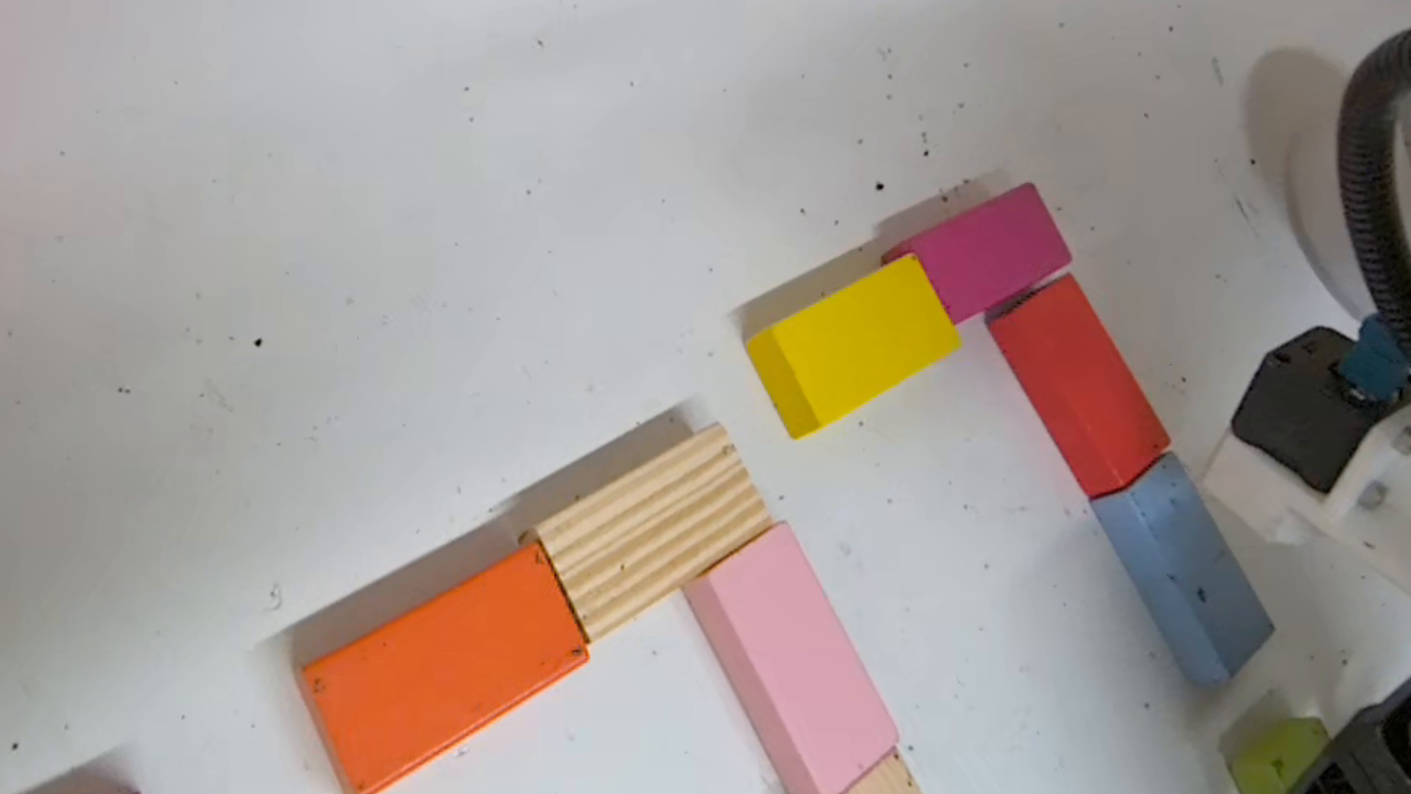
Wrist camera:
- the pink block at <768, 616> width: 3 centimeters
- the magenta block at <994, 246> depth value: 34 centimeters
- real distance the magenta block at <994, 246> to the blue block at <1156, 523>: 9 centimeters
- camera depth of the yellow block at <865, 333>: 31 centimeters
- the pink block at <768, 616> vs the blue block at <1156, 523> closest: the pink block
